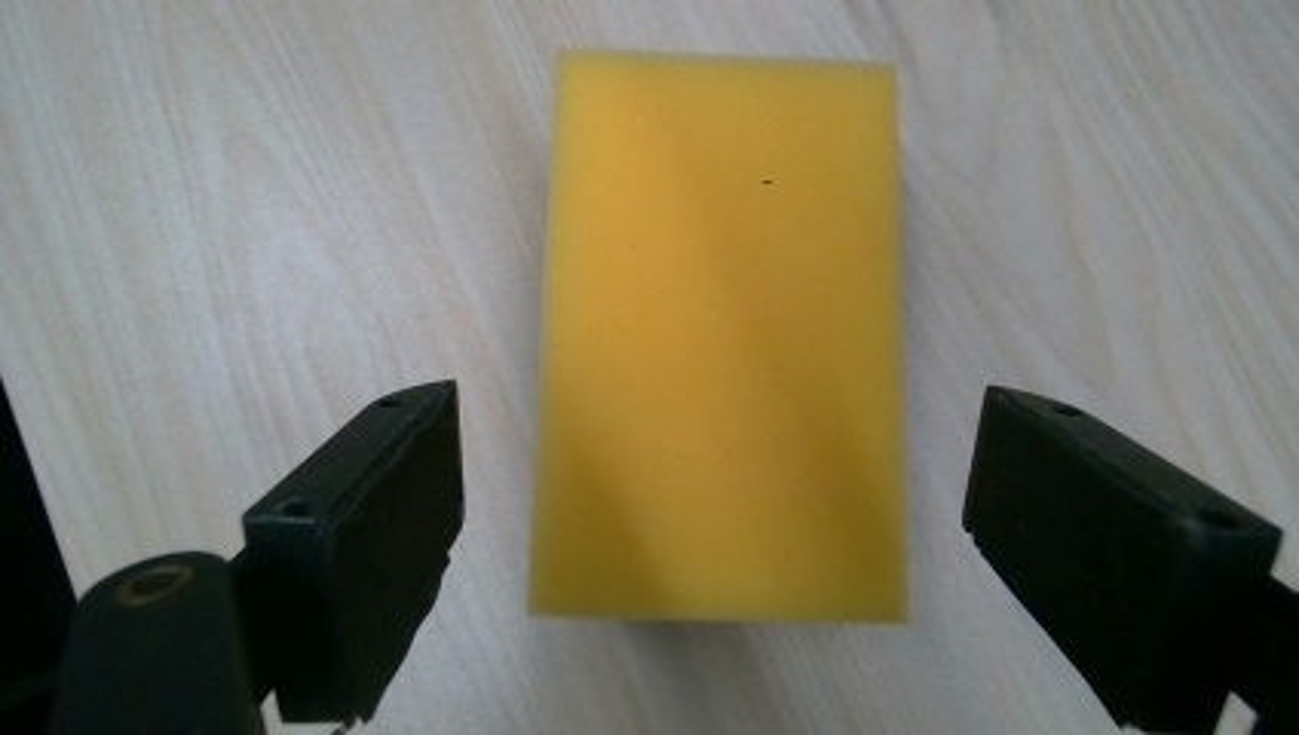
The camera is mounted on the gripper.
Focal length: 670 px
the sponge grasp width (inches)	2.7
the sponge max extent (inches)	4.3
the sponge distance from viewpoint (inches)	5.0
